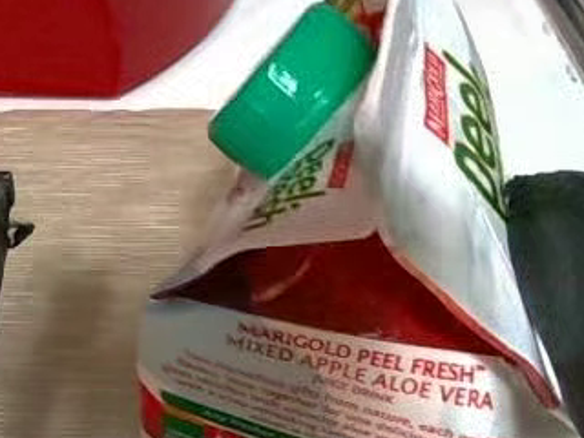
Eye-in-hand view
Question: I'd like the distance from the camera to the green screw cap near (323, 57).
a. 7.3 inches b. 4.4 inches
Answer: b

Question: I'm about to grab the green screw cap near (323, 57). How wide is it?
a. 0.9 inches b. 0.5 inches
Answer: b

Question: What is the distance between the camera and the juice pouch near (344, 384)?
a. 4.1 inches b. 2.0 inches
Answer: a

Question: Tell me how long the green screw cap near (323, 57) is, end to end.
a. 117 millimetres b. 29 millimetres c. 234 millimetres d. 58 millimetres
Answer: b

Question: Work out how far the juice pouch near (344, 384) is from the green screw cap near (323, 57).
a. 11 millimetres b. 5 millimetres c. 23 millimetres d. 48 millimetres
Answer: d

